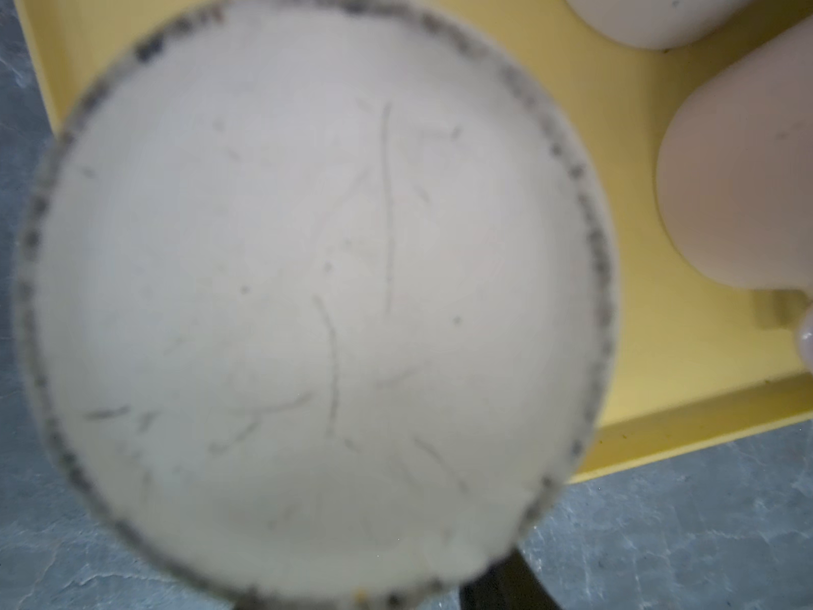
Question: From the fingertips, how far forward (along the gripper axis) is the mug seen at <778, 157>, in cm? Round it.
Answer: Still 4 cm.

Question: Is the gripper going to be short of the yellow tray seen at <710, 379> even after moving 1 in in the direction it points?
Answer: Yes.

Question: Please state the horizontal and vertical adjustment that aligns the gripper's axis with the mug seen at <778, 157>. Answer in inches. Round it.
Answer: Move 4 in to the right and 3 in up.

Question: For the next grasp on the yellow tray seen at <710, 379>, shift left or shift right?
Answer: My answer: right.

